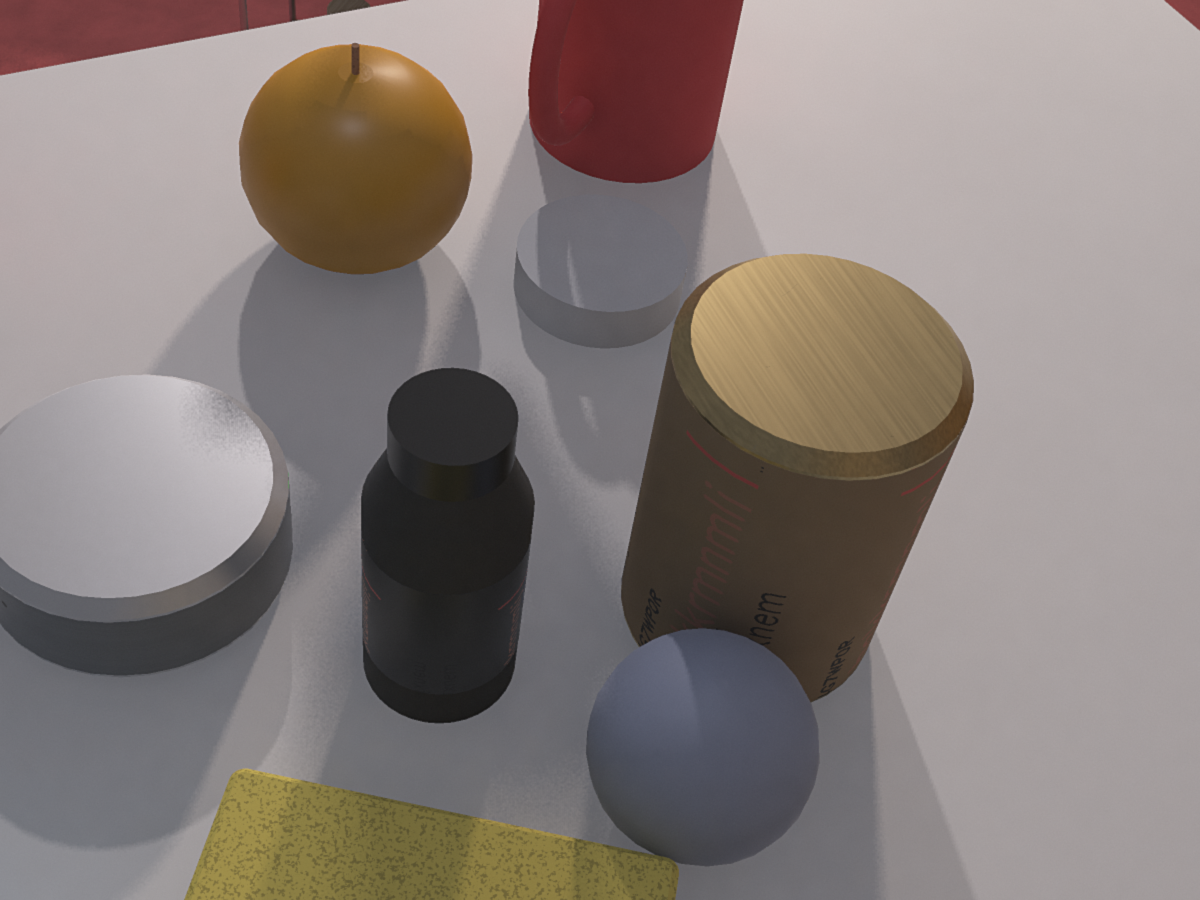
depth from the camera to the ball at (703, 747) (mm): 359
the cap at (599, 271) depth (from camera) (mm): 514
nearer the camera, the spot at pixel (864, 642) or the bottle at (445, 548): bottle at (445, 548)
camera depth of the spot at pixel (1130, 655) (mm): 457
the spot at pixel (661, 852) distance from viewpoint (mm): 373
